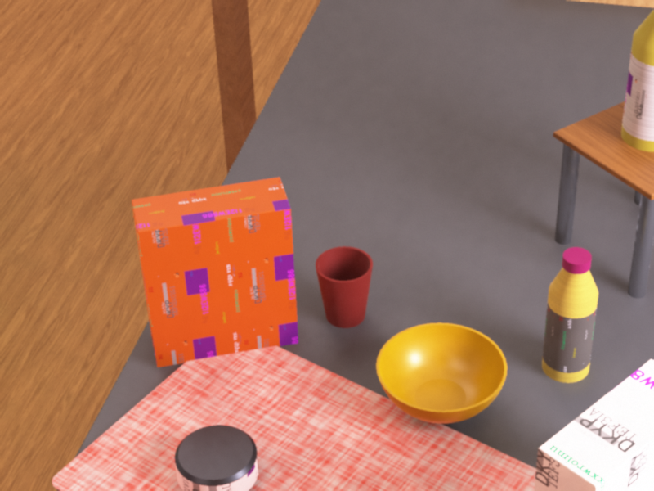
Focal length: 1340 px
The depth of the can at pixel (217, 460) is 1.4 m.
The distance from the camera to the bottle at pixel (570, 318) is 1.4 m.
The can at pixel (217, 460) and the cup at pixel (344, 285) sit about 0.3 m from each other.
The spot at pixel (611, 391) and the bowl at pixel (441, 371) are 0.3 m apart.
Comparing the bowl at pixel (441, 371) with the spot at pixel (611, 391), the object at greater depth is the bowl at pixel (441, 371).
